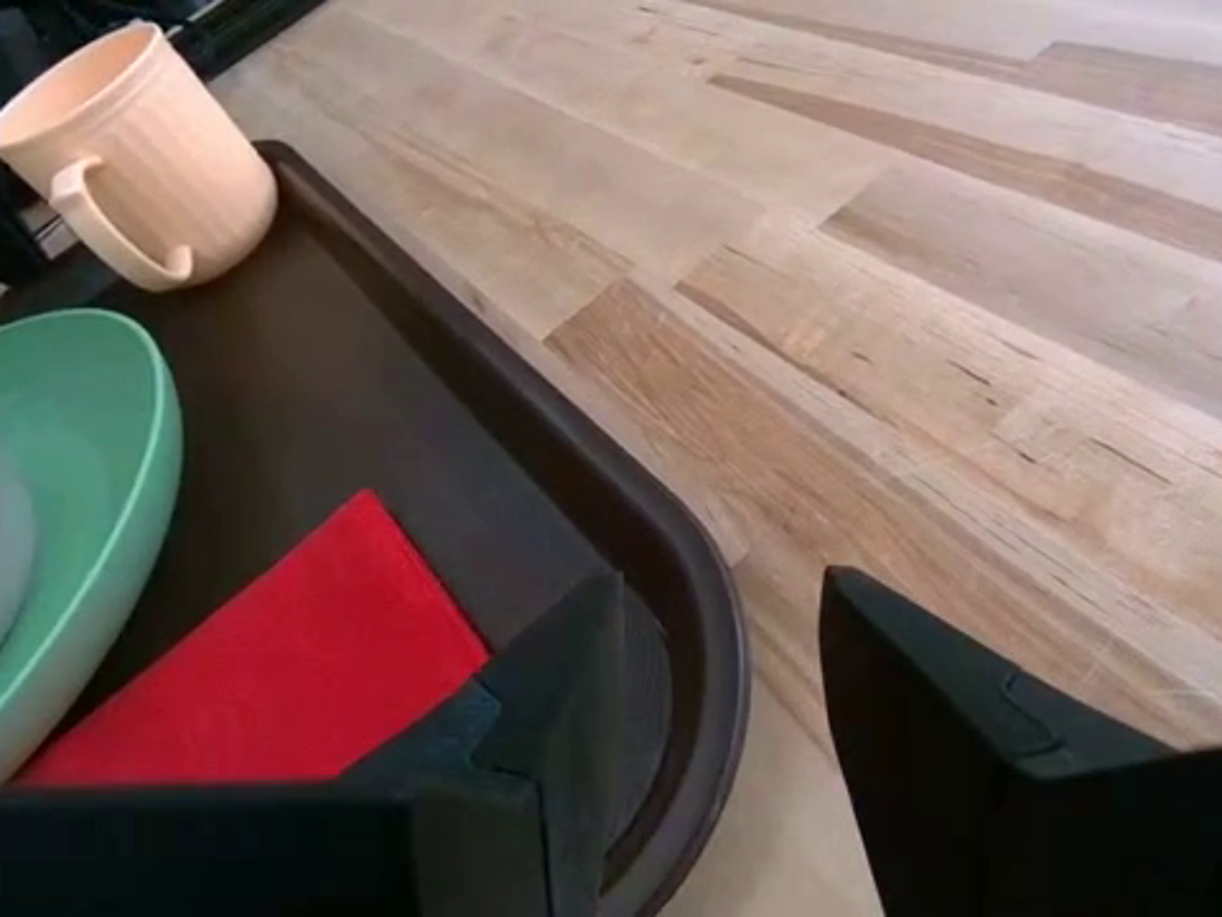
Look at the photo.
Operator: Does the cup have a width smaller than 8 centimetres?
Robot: no
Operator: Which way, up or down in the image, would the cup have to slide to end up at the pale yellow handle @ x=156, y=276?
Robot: down
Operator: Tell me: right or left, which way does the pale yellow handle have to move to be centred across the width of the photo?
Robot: right
